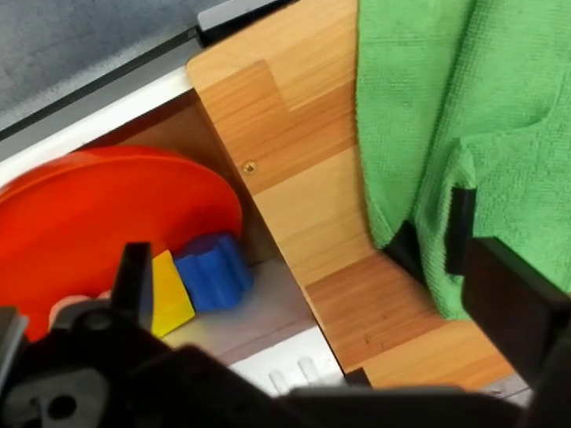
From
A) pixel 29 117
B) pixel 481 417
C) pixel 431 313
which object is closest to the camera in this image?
pixel 481 417

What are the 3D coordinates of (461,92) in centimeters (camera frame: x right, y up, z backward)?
(8.0, 5.6, -27.7)

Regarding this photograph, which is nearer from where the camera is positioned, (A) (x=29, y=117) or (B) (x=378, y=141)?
(B) (x=378, y=141)

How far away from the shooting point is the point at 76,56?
2.578ft

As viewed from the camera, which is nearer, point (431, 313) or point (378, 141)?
point (378, 141)

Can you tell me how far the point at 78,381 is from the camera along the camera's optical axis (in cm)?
10.9

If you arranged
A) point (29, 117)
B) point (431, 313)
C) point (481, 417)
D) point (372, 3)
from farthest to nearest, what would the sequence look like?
point (29, 117) > point (431, 313) > point (372, 3) > point (481, 417)

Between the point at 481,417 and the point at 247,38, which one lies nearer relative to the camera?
the point at 481,417

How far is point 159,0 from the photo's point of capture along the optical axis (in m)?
0.778

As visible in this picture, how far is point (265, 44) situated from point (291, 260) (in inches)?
4.55

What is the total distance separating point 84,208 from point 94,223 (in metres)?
0.018

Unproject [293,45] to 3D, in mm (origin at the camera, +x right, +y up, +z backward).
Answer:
(3, 82, -280)

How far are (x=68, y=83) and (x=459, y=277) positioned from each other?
2.214 feet

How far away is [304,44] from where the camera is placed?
0.919 ft

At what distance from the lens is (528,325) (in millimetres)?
139

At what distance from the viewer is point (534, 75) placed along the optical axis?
0.907 ft

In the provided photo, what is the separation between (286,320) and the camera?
1.128 feet

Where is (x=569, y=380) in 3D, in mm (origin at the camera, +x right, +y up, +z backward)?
(43, -26, -96)

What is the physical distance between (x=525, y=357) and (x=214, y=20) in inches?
8.28

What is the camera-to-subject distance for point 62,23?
76.9cm

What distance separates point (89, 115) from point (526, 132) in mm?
213

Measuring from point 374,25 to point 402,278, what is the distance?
13.4 cm

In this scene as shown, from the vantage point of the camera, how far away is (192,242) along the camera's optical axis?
381 mm
